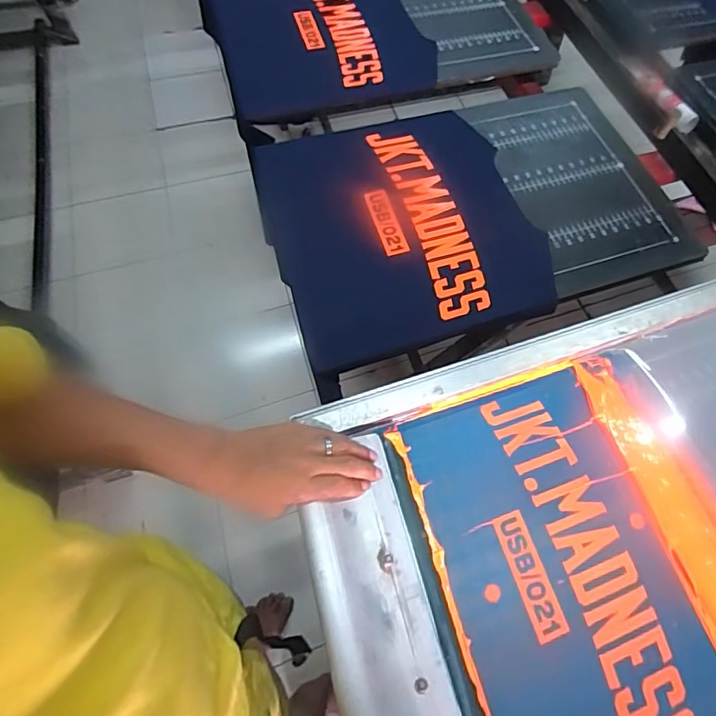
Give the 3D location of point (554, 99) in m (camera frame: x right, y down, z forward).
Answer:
(0.348, -0.459, 0.794)

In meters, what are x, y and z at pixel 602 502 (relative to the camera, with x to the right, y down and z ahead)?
(0.272, 0.157, 0.536)

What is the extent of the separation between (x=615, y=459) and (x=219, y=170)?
1599 mm

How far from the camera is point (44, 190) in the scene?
1740 millimetres

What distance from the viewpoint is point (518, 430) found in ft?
1.889

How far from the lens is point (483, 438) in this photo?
1.895 feet

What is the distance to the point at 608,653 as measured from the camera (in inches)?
19.08

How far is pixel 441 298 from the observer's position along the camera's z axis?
0.650m

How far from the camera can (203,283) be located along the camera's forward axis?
1669mm

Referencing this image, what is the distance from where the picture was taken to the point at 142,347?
173.9 centimetres

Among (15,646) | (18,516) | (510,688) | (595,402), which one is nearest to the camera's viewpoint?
(15,646)

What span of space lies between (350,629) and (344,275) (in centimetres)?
41.4

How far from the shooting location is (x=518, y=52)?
83.9 centimetres

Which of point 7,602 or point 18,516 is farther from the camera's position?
point 18,516

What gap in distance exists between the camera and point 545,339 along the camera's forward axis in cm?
59.3

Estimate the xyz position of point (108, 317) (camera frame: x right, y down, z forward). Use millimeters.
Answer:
(-754, -142, 1695)

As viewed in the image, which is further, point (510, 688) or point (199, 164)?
point (199, 164)

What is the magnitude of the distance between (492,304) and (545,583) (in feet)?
1.073

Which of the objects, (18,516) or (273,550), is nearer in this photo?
(18,516)

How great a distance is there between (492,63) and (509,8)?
18.3 centimetres

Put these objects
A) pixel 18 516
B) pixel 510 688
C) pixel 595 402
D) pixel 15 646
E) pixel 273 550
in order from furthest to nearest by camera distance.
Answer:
pixel 273 550 > pixel 595 402 > pixel 510 688 > pixel 18 516 > pixel 15 646

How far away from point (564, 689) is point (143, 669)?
37.3cm

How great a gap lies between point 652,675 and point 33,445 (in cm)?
57.8
